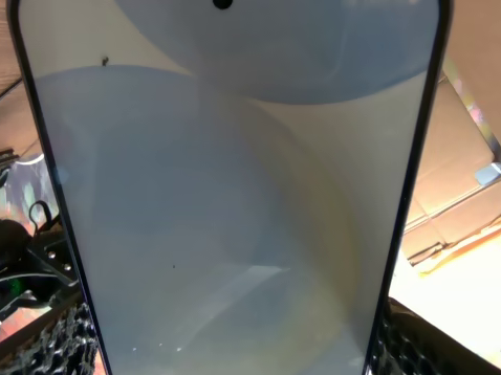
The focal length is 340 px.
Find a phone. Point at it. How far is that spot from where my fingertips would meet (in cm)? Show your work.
Where the fingertips would meet: pixel (237, 309), depth ≈ 9.5 cm
Phone: pixel (232, 110), depth ≈ 6.5 cm
Ahead = object depth − fingertip depth = 6.5 − 9.5 = -3.0 cm
Right of the fingertips ≈ -0.1 cm
Down from the fingertips ≈ -4.9 cm
Total distance = √(ahead² + right² + down²) = √((-3.0)² + (-0.1)² + (-4.9)²) = 5.7 cm
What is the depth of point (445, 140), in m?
0.863
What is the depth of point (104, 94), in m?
0.064
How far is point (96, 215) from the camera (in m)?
0.075
